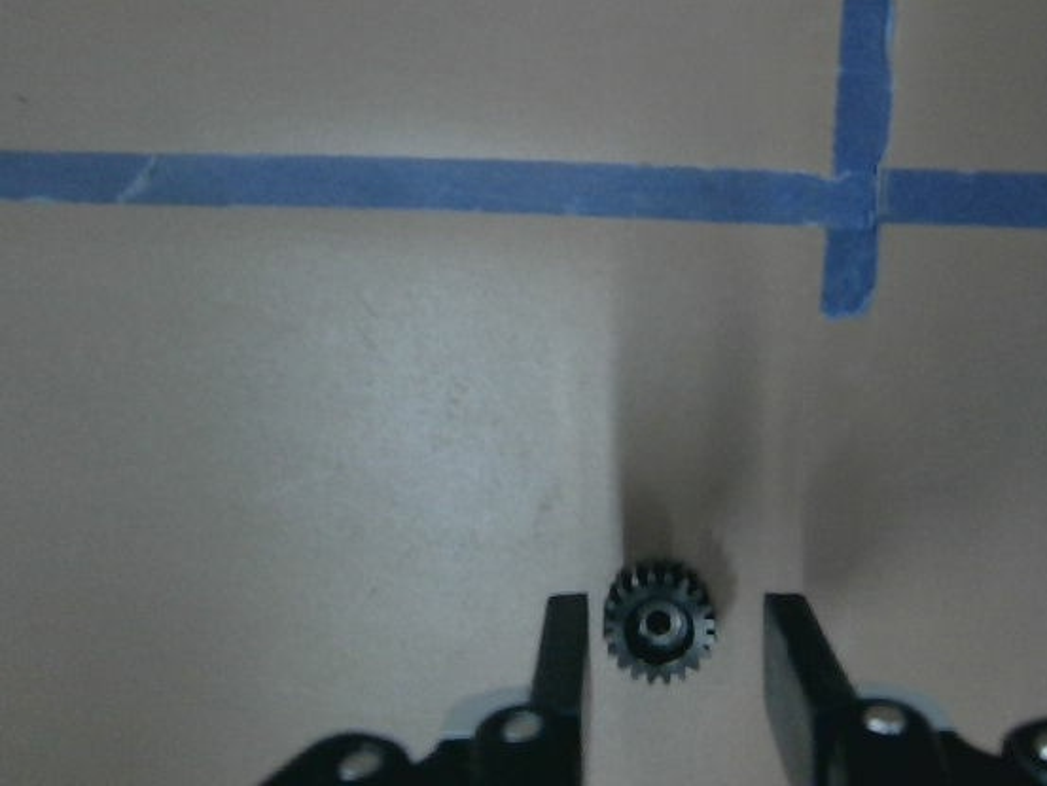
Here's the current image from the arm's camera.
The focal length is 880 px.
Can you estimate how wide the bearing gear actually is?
0.022 meters
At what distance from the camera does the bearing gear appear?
0.173 meters
